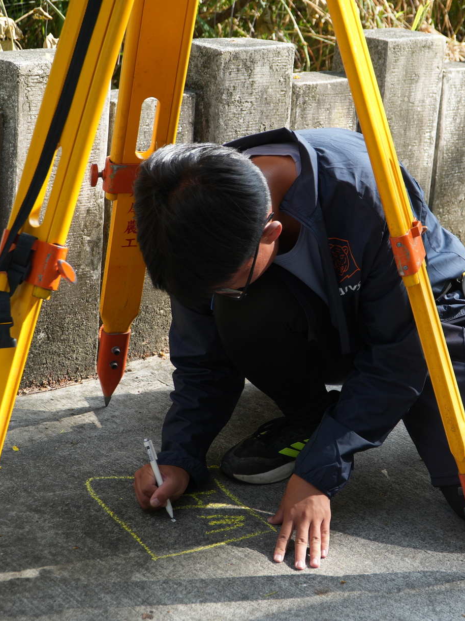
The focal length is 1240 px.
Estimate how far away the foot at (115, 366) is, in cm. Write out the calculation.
Edge pixels: (115, 333), (105, 406)
True span: about 15.0 cm
Apparent span = sqrt((115 - 105)^2 + (406 - 333)^2) = 74 px
Depth = focal length * true span / apparent span = 1240 * 15.0 / 74 = 251.4 cm
